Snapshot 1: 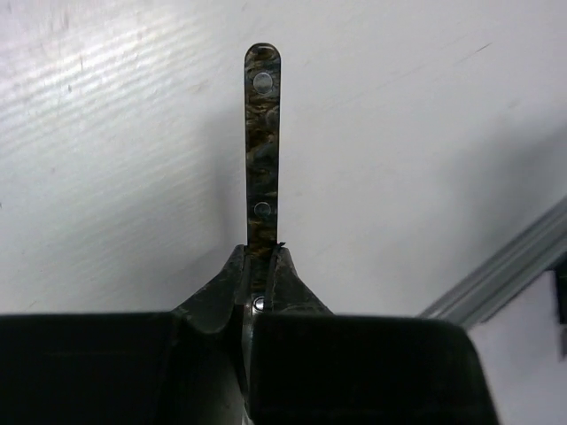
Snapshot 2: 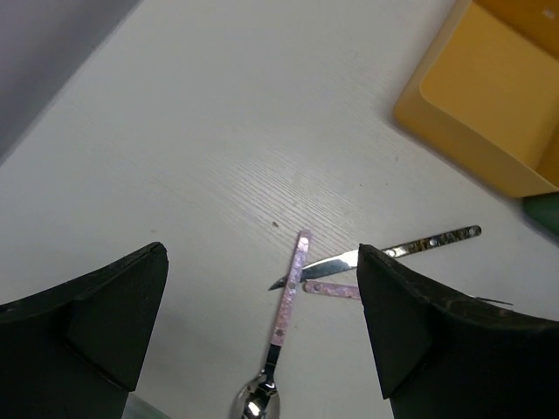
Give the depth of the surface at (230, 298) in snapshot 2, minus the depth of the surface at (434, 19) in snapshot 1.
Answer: 11.7 cm
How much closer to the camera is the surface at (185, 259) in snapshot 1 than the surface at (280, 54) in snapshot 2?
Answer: 19.1 cm
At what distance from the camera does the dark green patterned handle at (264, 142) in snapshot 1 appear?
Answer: ~12.1 cm
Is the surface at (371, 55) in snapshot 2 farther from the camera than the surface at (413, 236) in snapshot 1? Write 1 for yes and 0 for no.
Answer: 1
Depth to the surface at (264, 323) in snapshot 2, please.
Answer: ~33.8 cm
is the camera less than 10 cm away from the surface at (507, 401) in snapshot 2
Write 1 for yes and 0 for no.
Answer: 1
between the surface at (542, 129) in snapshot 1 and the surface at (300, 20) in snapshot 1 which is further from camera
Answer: The surface at (542, 129) in snapshot 1
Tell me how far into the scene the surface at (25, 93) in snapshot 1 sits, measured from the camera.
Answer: ~14.5 cm
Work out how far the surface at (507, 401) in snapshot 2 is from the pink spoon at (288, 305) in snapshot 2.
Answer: ~29.1 cm
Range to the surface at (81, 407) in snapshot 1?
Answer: ~2.9 cm
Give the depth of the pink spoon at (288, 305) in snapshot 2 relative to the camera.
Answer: ~34.1 cm
